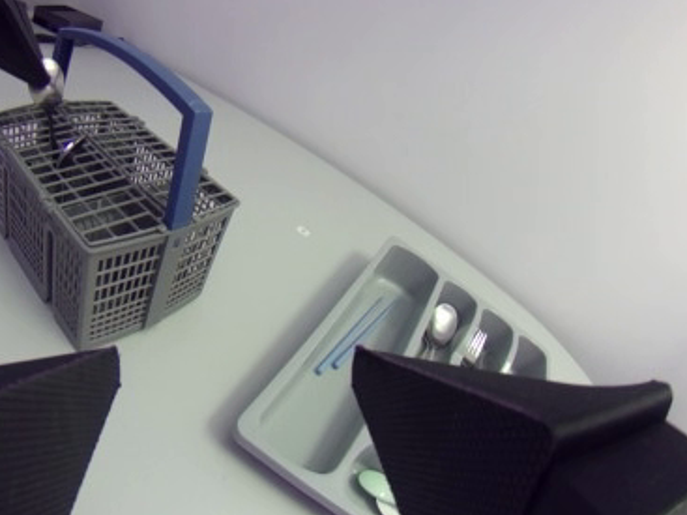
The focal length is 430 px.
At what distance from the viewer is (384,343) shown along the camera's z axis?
1.586 ft

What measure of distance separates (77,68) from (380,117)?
650mm

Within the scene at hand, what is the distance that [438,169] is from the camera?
0.756m

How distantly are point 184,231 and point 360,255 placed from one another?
0.348 m

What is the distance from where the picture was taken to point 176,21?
33.91 inches

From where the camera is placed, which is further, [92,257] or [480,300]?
[480,300]

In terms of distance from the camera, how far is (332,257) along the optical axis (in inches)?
22.58

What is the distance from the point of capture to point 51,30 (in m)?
0.853

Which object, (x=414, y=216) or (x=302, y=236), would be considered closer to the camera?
(x=302, y=236)

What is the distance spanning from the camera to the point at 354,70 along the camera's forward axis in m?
0.751

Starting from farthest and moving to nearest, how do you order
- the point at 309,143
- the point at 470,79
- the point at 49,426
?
the point at 309,143, the point at 470,79, the point at 49,426

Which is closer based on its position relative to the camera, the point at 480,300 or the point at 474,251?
the point at 480,300

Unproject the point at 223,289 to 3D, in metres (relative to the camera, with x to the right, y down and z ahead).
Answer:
(-0.124, 0.034, 0.431)

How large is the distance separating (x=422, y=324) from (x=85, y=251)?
33.9 centimetres

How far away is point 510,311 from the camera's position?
2.316 feet

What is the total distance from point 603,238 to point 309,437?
0.616 metres

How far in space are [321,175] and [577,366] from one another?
23.66 inches

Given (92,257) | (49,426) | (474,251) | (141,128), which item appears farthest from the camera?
(474,251)

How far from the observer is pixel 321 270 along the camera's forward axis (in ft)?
1.766

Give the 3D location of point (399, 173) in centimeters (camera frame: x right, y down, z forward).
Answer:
(10.9, -15.6, 79.1)

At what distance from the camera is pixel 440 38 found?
0.664 m

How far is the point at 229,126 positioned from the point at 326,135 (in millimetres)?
194

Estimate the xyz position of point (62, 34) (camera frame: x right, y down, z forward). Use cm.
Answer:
(-23.7, -20.3, 27.9)
